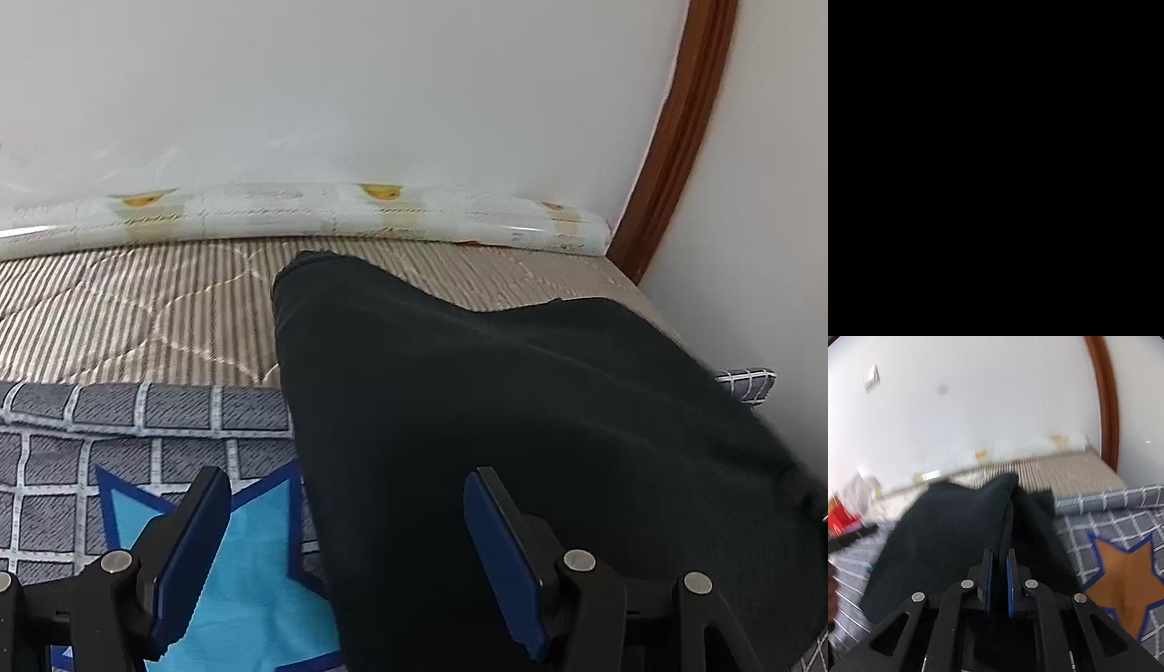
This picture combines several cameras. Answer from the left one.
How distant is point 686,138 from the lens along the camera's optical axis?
0.531 metres

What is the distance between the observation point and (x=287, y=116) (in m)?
0.408

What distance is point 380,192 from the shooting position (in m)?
0.447

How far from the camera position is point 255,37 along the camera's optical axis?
342 millimetres

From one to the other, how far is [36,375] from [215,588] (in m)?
0.195

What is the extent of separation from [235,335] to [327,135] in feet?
0.879

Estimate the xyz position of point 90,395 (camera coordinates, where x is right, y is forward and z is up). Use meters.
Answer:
(-0.173, 0.188, -0.031)

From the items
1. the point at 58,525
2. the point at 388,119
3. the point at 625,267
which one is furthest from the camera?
the point at 625,267

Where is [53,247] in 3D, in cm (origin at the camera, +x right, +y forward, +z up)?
(-32.4, 29.5, 8.8)

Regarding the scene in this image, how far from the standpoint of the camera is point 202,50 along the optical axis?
0.329 m

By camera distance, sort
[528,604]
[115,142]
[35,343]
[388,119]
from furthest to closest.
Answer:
[388,119]
[115,142]
[35,343]
[528,604]

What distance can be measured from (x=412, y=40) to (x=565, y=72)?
214mm

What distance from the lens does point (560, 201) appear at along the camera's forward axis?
0.603m

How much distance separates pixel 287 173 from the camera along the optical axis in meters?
0.449

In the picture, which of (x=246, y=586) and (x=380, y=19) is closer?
(x=246, y=586)

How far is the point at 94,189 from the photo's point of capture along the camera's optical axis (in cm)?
36.4

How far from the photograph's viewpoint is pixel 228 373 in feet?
0.869

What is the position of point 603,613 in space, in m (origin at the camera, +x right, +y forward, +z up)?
(0.033, 0.057, -0.044)

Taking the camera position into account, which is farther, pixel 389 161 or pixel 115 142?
pixel 389 161

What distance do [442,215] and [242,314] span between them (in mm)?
249

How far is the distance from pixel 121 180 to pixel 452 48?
1.290ft

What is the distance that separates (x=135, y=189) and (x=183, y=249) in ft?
0.397

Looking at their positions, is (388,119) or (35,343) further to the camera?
(388,119)
